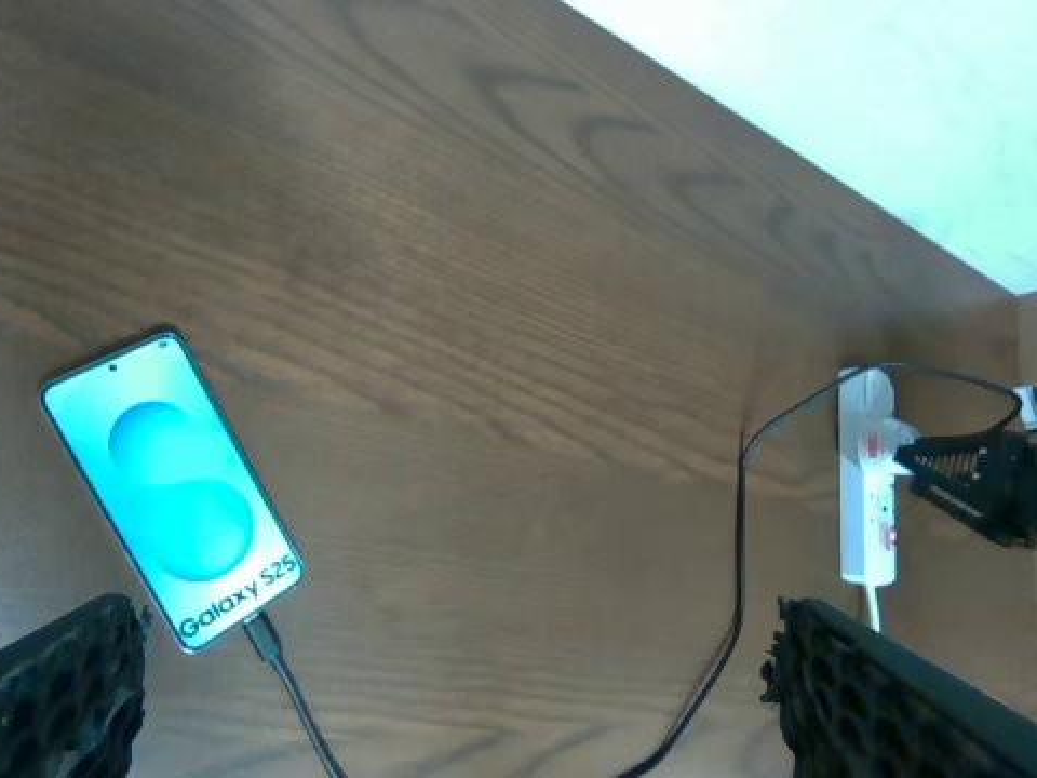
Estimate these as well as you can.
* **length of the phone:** 14.5 cm.
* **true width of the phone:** 6.7 cm.
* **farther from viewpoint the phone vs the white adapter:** The white adapter.
